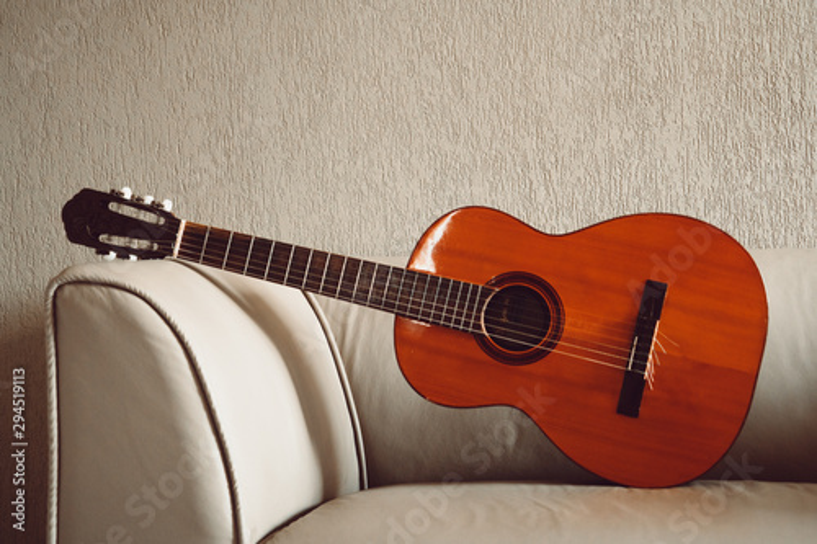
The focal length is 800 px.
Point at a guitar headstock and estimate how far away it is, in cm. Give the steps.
Pixel: (121, 224)
Endpoints: (62, 213), (177, 234)
Apparent span = sqrt((177 - 62)^2 + (234 - 213)^2) = 117 px
Physical span: about 16.0 cm
Distance = focal length * physical span / apparent span = 800 * 16.0 / 117 = 109.4 cm
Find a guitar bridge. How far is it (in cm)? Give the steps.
Pixel: (641, 348)
Endpoints: (626, 415), (657, 281)
Apparent span = sqrt((657 - 626)^2 + (415 - 281)^2) = 138 px
Physical span: about 18.9 cm
Distance = focal length * physical span / apparent span = 800 * 18.9 / 138 = 109.6 cm
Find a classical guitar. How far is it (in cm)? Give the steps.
Pixel: (528, 322)
Endpoints: (62, 214), (754, 376)
Apparent span = sqrt((754 - 62)^2 + (376 - 214)^2) = 711 px
Physical span: about 98.8 cm
Distance = focal length * physical span / apparent span = 800 * 98.8 / 711 = 111.2 cm
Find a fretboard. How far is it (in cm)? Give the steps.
Pixel: (337, 275)
Endpoints: (180, 239), (481, 307)
Apparent span = sqrt((481 - 180)^2 + (307 - 239)^2) = 309 px
Physical span: about 43.2 cm
Distance = focal length * physical span / apparent span = 800 * 43.2 / 309 = 111.8 cm
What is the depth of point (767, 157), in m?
1.492
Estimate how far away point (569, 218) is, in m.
1.535
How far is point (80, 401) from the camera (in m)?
0.937
